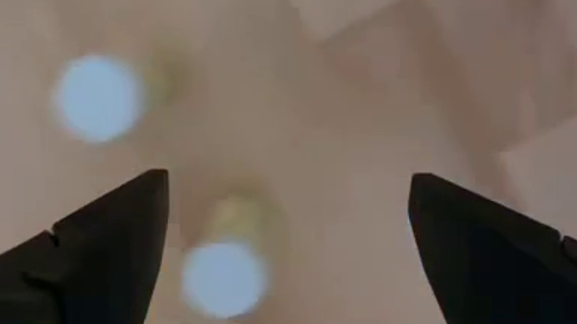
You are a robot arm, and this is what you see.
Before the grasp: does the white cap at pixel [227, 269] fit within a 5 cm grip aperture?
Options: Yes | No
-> Yes
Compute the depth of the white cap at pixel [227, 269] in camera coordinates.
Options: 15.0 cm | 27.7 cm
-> 15.0 cm
